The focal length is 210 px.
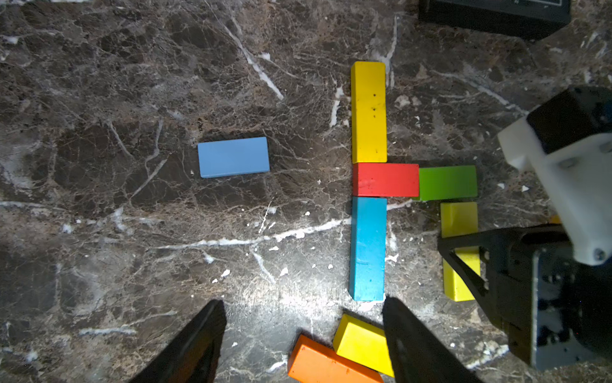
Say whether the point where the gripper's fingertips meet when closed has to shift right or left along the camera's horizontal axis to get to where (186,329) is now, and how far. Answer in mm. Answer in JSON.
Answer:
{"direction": "left", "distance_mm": 40}

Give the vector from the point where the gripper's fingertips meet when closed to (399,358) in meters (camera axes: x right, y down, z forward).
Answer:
(0.038, 0.012, -0.013)

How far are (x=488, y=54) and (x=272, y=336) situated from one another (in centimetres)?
35.2

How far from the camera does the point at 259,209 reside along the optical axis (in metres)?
0.21

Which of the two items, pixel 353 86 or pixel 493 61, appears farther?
pixel 493 61

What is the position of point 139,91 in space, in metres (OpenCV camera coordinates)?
(-0.149, -0.082, 0.198)

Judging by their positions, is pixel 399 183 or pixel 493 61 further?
pixel 493 61

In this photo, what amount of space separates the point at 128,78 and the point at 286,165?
0.531 feet

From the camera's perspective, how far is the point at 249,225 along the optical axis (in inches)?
8.05

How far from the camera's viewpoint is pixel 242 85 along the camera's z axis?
20.7cm

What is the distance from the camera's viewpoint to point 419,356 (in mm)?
67

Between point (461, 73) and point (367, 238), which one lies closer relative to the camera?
point (367, 238)

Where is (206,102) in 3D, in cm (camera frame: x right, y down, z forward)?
(-9.0, -7.4, 20.3)

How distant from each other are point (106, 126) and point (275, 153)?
15.4 cm

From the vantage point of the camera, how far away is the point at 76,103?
19.2 cm

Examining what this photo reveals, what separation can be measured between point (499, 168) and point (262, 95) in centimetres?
25.9

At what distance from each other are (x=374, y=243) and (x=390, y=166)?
0.227ft

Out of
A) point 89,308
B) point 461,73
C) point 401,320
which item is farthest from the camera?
point 461,73

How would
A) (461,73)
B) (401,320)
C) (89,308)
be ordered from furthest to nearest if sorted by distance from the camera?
1. (461,73)
2. (89,308)
3. (401,320)

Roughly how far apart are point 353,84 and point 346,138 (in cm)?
4.8

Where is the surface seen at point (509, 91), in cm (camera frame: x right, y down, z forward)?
(22.6, -9.6, 23.2)

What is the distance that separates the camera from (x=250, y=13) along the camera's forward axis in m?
0.21

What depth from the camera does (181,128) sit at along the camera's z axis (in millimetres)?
201

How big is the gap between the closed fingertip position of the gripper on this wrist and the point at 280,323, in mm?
133

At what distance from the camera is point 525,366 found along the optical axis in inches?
8.91

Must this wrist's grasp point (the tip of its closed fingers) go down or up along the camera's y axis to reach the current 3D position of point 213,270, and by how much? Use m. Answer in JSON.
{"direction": "down", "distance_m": 0.023}

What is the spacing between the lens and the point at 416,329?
0.07 m
